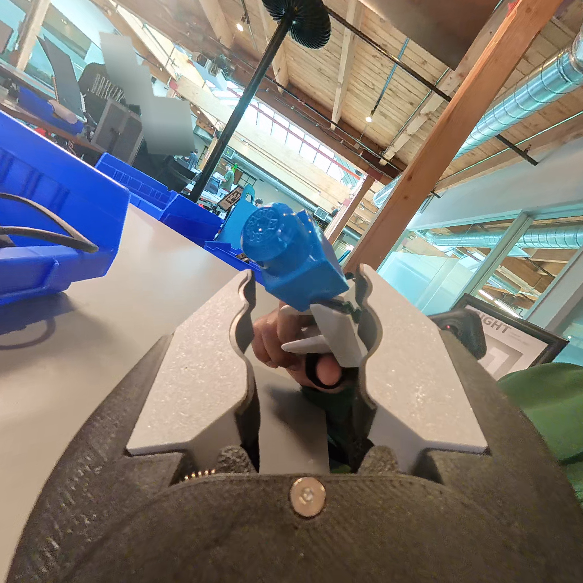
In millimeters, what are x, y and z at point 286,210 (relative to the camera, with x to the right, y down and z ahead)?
(-1, -34, 123)

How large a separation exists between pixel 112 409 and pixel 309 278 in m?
0.09

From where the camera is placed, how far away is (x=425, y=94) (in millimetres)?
3788

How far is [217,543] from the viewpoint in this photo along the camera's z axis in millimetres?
44

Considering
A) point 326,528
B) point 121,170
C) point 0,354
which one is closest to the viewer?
point 326,528

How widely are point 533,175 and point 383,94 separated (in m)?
2.49

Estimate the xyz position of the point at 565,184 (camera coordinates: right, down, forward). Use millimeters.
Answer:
(2358, -914, 2380)

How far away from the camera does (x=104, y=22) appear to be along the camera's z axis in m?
5.06

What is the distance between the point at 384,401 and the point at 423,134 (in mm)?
5494

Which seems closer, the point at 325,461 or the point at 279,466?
the point at 279,466

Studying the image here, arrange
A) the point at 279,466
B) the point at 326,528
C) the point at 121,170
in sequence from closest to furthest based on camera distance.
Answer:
the point at 326,528
the point at 279,466
the point at 121,170

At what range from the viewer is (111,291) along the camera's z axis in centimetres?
30.5

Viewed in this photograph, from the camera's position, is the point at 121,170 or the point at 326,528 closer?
the point at 326,528

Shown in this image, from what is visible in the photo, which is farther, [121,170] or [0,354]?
[121,170]

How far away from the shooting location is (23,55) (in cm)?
470.5

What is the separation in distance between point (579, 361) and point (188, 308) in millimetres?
2222

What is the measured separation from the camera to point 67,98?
235.8cm

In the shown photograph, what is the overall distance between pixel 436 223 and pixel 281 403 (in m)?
5.21

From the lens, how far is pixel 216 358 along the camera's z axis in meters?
0.08

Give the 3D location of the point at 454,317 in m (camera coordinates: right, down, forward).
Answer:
(0.141, 0.023, 0.239)

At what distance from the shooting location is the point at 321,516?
4.7 centimetres

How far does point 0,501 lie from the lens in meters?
0.12

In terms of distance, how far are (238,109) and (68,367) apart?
163.9 centimetres
